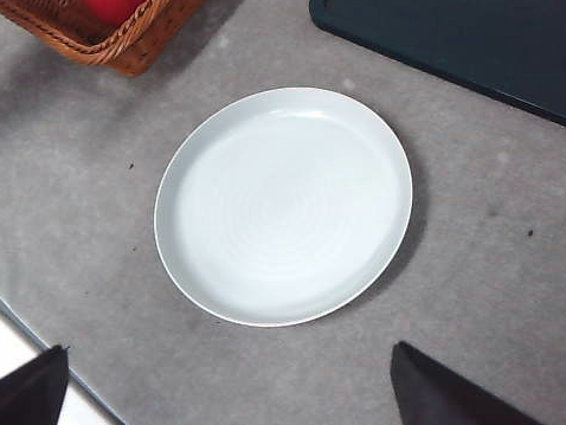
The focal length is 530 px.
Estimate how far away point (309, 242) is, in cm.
37.2
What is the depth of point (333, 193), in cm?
38.0
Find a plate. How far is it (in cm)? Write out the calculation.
Location: (284, 204)
Endpoints: (155, 207), (411, 207)
Apparent size = 411 - 155 = 256 px
Physical size ≈ 18.5 cm
Distance = focal length · physical size / apparent size = 530 · 18.5 / 256 = 38.3 cm
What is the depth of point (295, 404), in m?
0.337
